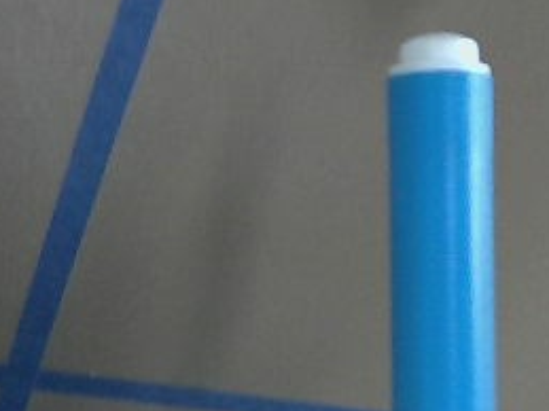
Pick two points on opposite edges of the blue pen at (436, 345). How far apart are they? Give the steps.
Physical size ≈ 1.3 cm
Edges: (393, 346), (493, 344)
Apparent size = √((493 − 393)² + (346 − 344)²) = 100 px
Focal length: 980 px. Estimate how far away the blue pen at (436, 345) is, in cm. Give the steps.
Distance from the camera = focal length × physical size / apparent size = 980 × 1.3 / 100 = 12.7 cm
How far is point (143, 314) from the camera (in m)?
0.31
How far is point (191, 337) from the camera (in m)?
0.32
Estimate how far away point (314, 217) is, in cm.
30.1
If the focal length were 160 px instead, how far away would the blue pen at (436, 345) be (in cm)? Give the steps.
Distance from the camera = focal length × physical size / apparent size = 160 × 1.3 / 100 = 2.1 cm
